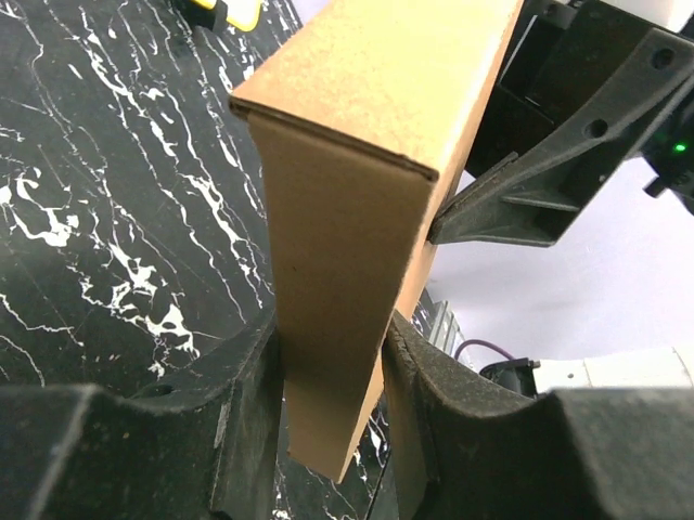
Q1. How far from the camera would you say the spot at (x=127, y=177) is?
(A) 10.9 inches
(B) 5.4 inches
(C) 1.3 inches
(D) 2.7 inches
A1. A

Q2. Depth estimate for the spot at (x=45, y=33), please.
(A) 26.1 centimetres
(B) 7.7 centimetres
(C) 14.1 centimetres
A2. A

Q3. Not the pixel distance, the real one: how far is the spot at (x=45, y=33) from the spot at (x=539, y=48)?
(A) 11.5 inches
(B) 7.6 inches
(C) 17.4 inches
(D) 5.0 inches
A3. A

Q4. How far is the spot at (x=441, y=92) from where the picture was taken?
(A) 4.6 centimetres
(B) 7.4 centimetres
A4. B

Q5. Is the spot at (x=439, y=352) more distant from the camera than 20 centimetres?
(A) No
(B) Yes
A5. A

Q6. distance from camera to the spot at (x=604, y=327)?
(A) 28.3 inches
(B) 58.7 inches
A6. A

